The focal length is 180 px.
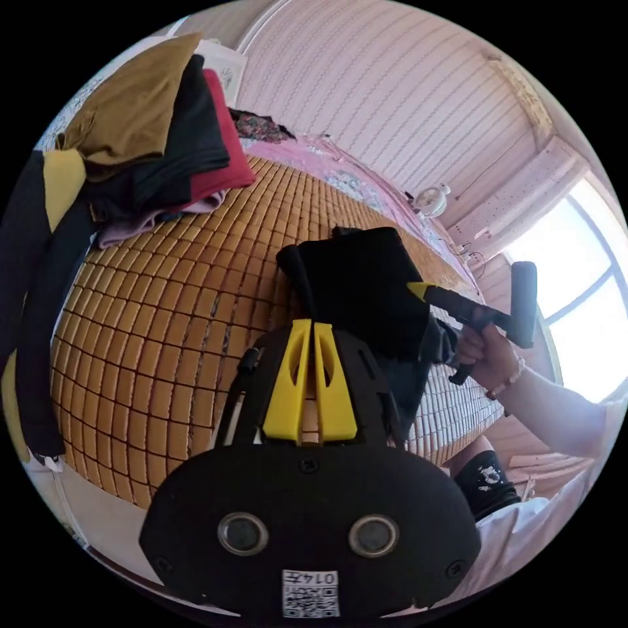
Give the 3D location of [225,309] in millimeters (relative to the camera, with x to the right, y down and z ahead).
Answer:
(-113, -14, 213)

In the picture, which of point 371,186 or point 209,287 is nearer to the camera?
point 209,287

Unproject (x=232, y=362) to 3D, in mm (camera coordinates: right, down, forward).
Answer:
(-94, 47, 191)

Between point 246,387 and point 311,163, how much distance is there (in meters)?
0.901

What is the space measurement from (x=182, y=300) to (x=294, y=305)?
0.151 m

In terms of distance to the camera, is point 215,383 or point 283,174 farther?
point 283,174

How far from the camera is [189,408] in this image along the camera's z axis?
149 millimetres

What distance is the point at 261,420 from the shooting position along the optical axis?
6.2 centimetres

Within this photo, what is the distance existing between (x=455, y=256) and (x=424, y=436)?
1399 mm

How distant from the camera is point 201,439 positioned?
0.141 meters

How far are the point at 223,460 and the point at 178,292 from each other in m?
0.221

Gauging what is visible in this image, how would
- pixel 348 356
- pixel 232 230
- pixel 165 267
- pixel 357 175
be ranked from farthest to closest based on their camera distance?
pixel 357 175 > pixel 232 230 > pixel 165 267 > pixel 348 356

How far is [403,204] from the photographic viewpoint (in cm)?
101.3

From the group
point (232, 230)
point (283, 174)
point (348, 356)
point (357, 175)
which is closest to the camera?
point (348, 356)

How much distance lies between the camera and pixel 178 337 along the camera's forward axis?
17.3cm

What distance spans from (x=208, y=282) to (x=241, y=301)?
2.06 inches

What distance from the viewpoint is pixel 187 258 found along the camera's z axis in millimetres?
215

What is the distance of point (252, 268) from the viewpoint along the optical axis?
0.845ft

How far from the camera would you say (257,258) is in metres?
0.271

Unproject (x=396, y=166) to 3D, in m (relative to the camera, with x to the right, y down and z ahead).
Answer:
(0.744, -1.424, 1.256)

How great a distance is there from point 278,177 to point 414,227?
77.9 centimetres

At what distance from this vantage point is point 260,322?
228 mm

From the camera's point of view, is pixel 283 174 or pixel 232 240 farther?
pixel 283 174
